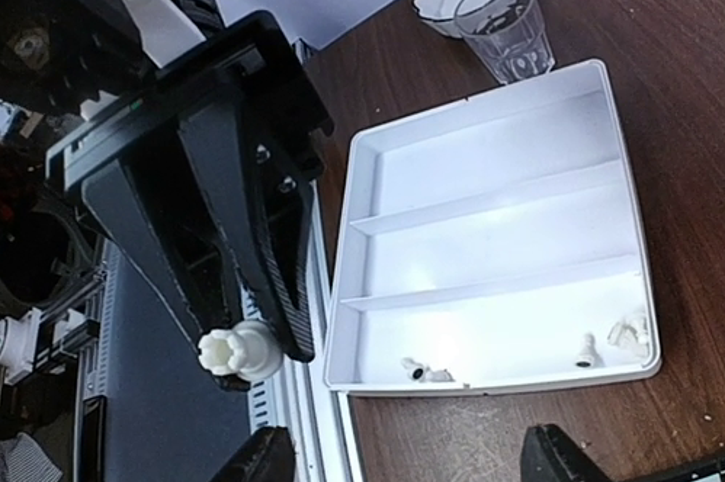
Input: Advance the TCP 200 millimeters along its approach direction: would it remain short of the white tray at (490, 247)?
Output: Yes.
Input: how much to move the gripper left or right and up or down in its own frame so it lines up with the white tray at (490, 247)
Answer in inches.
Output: Go 3.0 inches to the right and 5.0 inches down.
